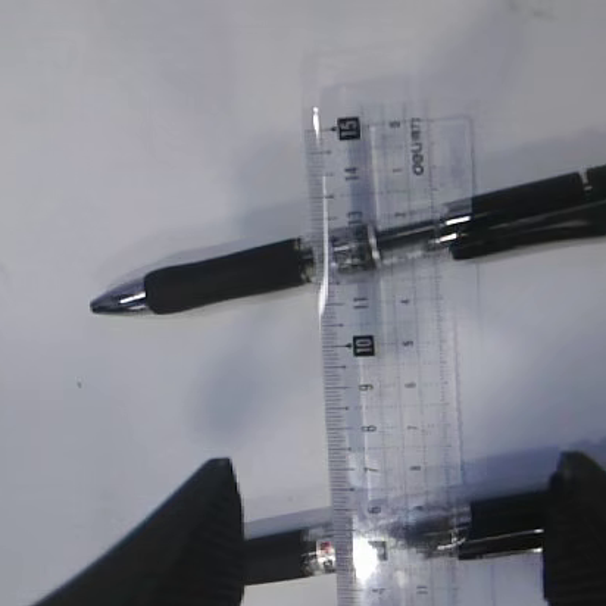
Operator: What's the vertical misalignment between the gripper heading and the ruler at (387, 165), seen in the wrist cam? In cm, please.
Robot: up 4 cm
Operator: What's the remaining forward stroke to the ruler at (387, 165)? In cm, please.
Robot: 8 cm
